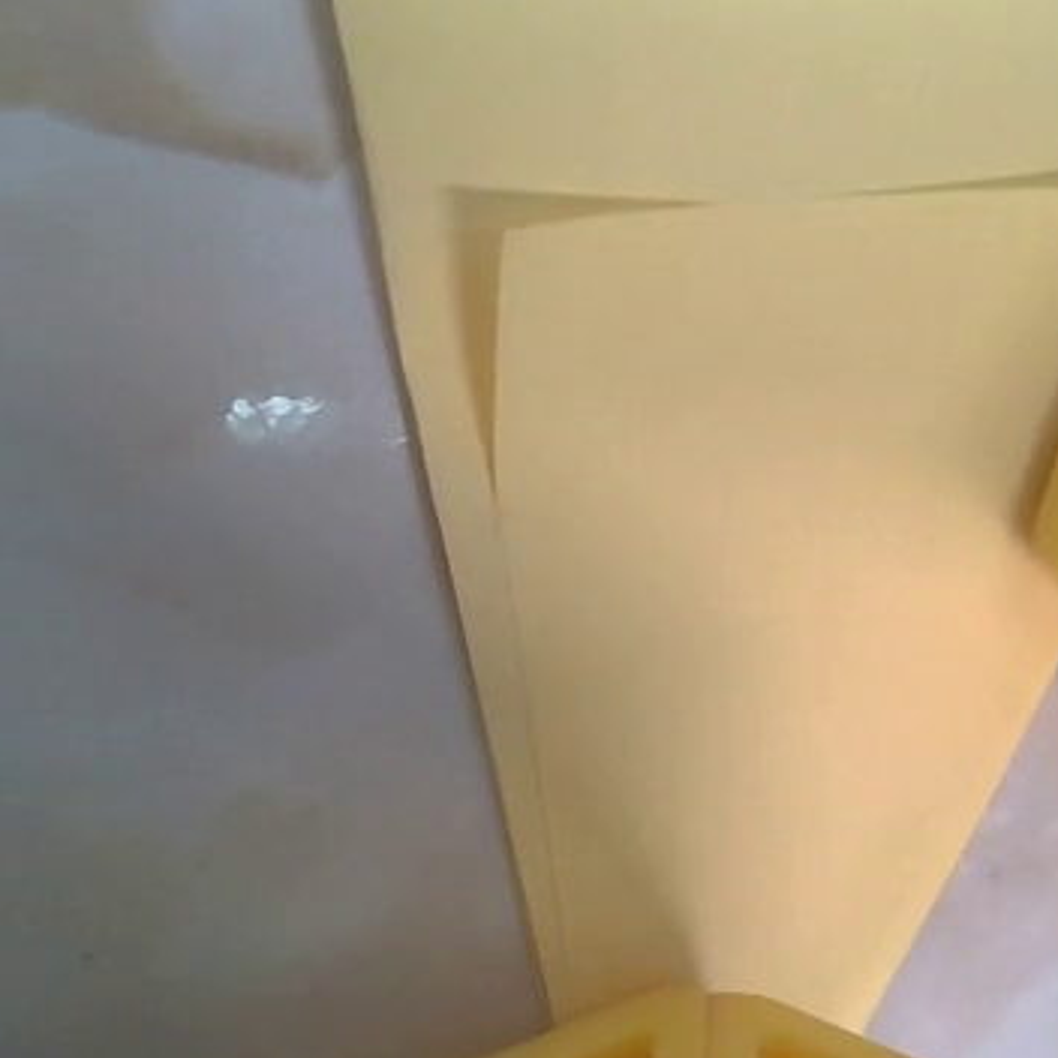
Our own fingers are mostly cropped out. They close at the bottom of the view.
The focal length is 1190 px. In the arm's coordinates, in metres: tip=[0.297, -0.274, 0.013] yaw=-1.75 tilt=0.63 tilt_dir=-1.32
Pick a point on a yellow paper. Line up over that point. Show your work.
Yellow paper: pixel (608, 43)
Spot straight below the gripper: (694, 1042)
Gap right in the picture ≈ -0.007 m
Gap up in the picture ≈ 0.074 m
Picture right, in the arm's axes = (cos(yaw), sin(yaw)) = (cos(-1.75), sin(-1.75)) = (-0.178, -0.984)
Picture up, in the arm's axes = (-sin(yaw), cos(yaw)) = (0.984, -0.178)
Move = gap right * picture right + gap up * picture up = -0.007 * (-0.178, -0.984) + 0.074 * (0.984, -0.178) = (0.074, -0.006) m
New position = tip + move = (0.297, -0.274) + (0.074, -0.006) = (0.371, -0.280) m
Distance to move = sqrt(0.074^2 + (-0.006)^2) = 0.074 m
Lined up before moving (within 0.02 m)? 0.074 >= 0.02, so no
